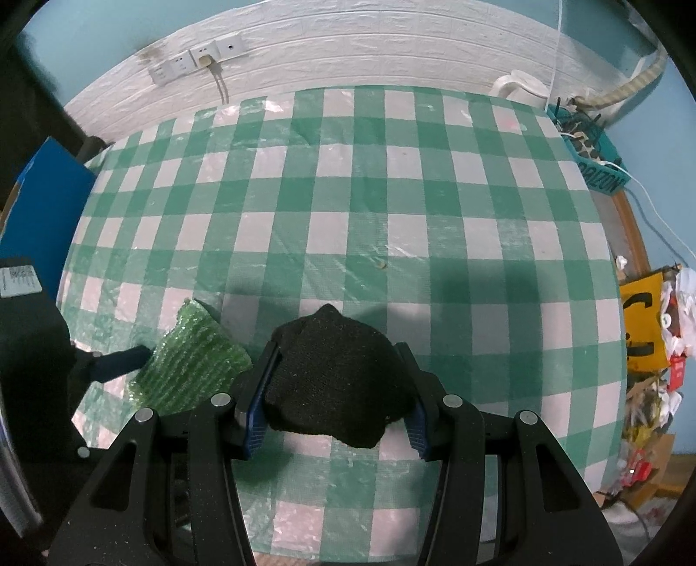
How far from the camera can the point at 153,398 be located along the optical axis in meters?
0.149

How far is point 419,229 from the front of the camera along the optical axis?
19.2cm

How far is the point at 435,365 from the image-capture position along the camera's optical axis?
0.160 meters

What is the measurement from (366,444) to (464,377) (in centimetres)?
10.5

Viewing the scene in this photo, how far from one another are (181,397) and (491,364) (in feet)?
0.699

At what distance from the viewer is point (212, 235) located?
20.6 cm

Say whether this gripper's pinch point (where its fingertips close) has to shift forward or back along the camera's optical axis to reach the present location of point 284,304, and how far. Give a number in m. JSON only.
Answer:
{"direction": "forward", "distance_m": 0.055}

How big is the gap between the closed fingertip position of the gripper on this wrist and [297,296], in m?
0.069

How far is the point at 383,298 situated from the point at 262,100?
9.12 inches

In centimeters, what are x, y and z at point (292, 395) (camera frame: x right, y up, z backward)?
(-1.4, -3.7, -8.2)

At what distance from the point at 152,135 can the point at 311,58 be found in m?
0.571

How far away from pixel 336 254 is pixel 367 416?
0.131m

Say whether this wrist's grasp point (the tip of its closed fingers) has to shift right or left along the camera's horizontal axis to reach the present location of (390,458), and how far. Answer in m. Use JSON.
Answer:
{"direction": "right", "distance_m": 0.032}

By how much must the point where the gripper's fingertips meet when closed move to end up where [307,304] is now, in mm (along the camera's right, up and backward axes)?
(-21, 21, -54)

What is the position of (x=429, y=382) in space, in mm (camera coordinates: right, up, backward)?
(32, -34, -84)

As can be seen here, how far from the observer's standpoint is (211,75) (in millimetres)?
569

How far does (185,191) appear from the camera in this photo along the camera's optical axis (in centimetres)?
22.0

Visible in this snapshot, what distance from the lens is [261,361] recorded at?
9.1cm

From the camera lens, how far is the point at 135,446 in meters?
0.049

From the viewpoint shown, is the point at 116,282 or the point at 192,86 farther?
the point at 192,86

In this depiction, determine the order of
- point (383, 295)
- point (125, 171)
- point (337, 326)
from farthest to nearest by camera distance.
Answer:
point (125, 171), point (383, 295), point (337, 326)

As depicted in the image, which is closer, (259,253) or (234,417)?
(234,417)

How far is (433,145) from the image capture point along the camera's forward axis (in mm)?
210

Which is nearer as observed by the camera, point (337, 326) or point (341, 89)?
point (337, 326)

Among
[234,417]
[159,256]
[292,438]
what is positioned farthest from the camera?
[159,256]

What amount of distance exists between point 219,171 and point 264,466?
9.69 inches

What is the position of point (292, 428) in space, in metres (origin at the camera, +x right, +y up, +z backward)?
(-0.015, -0.048, -0.079)
